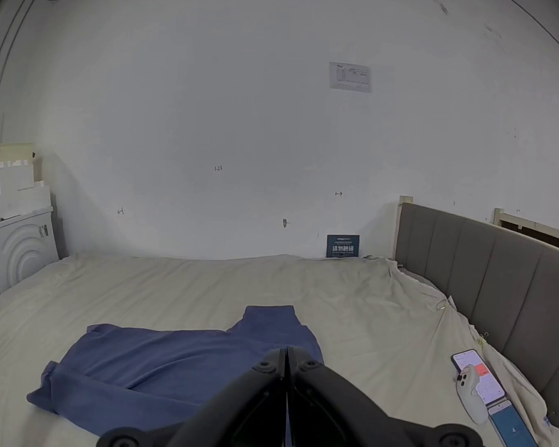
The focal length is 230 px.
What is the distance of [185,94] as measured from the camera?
1.083 m

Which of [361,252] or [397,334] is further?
[361,252]

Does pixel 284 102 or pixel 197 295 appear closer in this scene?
pixel 197 295

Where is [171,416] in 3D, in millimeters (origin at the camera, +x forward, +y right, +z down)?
(292, -205, 340)

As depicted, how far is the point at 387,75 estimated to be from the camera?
1.030 m

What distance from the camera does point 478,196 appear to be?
3.680 feet

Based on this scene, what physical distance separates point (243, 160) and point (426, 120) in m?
1.037

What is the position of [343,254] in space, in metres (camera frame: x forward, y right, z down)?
(1.214, 0.343, 0.165)

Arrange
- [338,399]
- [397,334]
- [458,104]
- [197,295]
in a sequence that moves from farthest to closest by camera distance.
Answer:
[458,104] > [197,295] > [397,334] > [338,399]

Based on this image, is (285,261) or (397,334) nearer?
(397,334)

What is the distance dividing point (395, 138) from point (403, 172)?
7.51 inches

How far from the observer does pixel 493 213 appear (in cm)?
113.3

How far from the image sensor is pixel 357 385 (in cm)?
36.8

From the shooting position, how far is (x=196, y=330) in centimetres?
56.1

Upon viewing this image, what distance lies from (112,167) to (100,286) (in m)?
0.759

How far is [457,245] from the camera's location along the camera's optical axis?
599 millimetres

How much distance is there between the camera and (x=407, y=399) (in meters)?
0.309

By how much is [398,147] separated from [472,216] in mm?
680

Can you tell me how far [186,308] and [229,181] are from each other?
692mm

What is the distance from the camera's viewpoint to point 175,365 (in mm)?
416

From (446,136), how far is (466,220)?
79.6cm

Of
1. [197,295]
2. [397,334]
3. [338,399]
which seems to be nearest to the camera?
[338,399]

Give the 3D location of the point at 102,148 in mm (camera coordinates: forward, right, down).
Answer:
(1136, -1097, -497)
